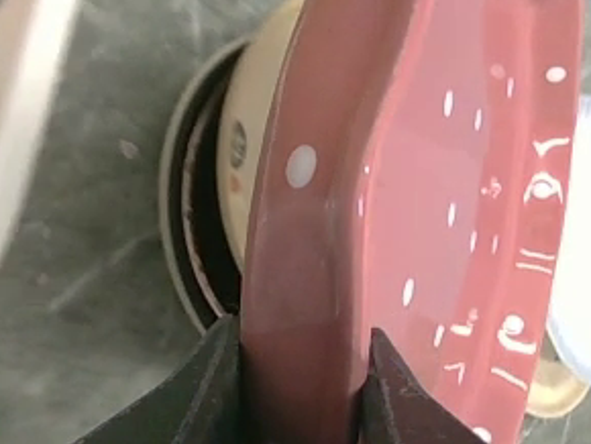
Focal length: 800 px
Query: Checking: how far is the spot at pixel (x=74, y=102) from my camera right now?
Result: roughly 28.7 cm
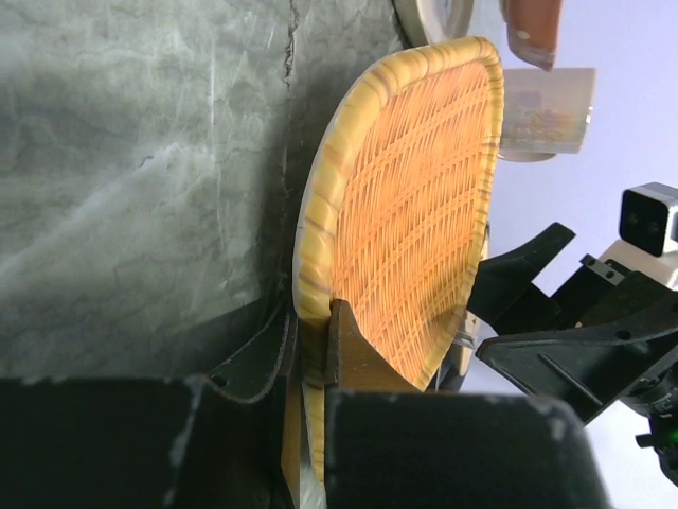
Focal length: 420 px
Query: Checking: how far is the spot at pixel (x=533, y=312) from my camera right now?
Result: roughly 32.5 cm
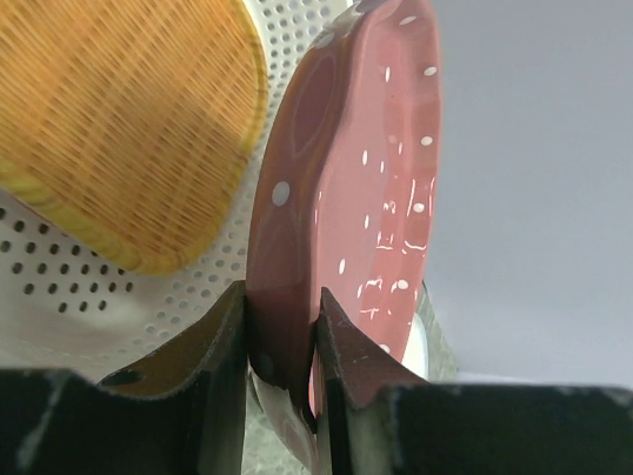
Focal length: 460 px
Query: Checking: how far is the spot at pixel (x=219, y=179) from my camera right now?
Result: roughly 30.6 cm
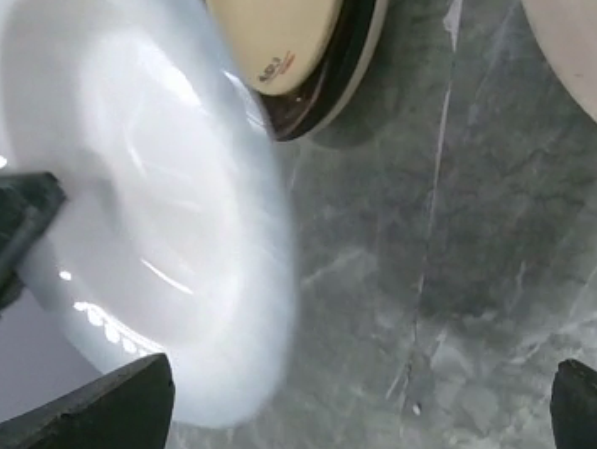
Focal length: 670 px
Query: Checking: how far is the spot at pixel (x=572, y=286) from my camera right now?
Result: roughly 20.4 cm
